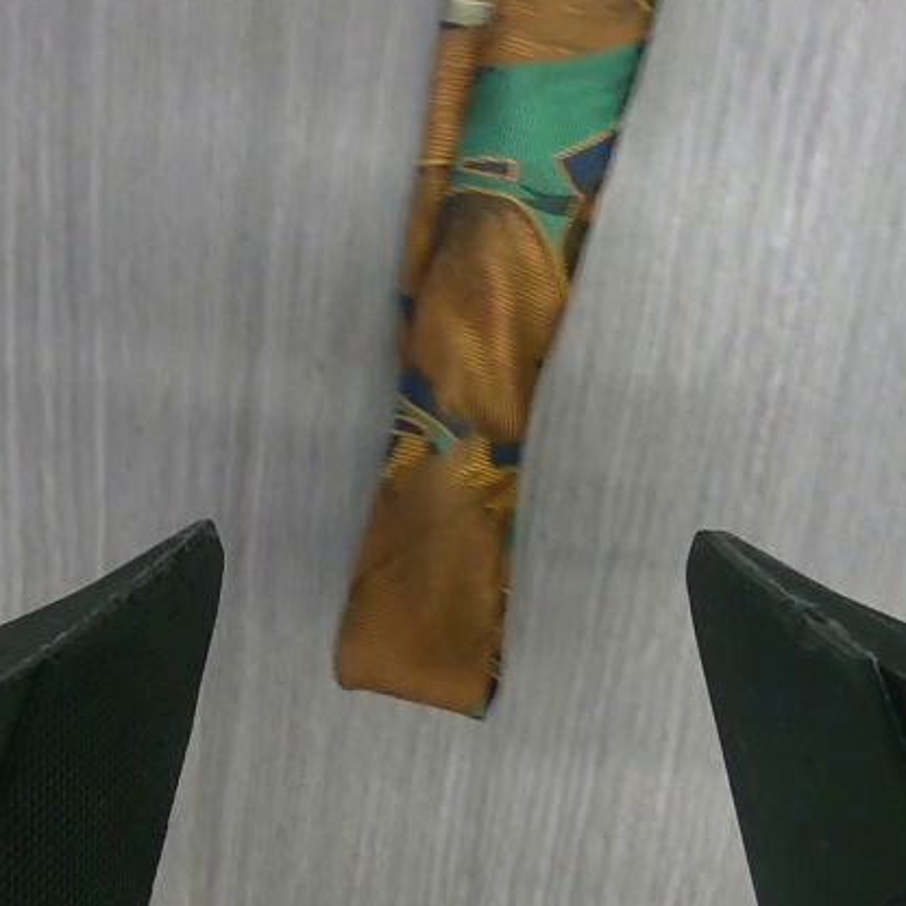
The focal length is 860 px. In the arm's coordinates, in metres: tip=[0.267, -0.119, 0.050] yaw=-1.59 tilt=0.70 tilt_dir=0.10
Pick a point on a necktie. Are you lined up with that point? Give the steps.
Necktie: pixel (552, 3)
Where the gripper would land if lowered straight down: (469, 533)
Offset right in the picture ~ 0.014 m
Offset up in the picture ~ 0.094 m
Picture right, in the arm's axes = (cos(yaw), sin(yaw)) = (cos(-1.59), sin(-1.59)) = (-0.019, -1.000)
Picture up, in the arm's axes = (-sin(yaw), cos(yaw)) = (1.000, -0.019)
Move = offset right * picture right + offset up * picture up = 0.014 * (-0.019, -1.000) + 0.094 * (1.000, -0.019) = (0.094, -0.016) m
Goal = tip + move = (0.267, -0.119) + (0.094, -0.016) = (0.361, -0.135) m
Distance to move = sqrt(0.094**2 + (-0.016)**2) = 0.095 m
Lined up (within 0.02 m)? 0.095 >= 0.02, so no
